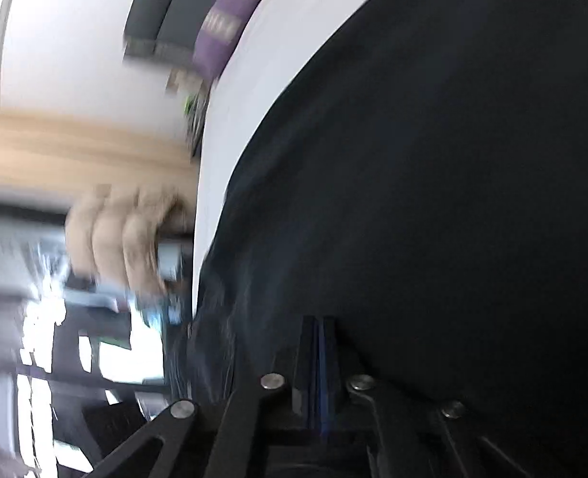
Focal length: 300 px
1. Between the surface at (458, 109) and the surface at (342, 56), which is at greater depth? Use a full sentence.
Ranking the surface at (458, 109) and the surface at (342, 56) by depth, the farther comes out as the surface at (342, 56).
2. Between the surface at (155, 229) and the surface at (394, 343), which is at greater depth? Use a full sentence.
Ranking the surface at (155, 229) and the surface at (394, 343) by depth, the farther comes out as the surface at (155, 229).
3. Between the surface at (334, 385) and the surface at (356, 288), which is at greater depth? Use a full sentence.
Ranking the surface at (334, 385) and the surface at (356, 288) by depth, the farther comes out as the surface at (356, 288).
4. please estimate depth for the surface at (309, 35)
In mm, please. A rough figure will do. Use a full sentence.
The range from the camera to the surface at (309, 35) is 212 mm.
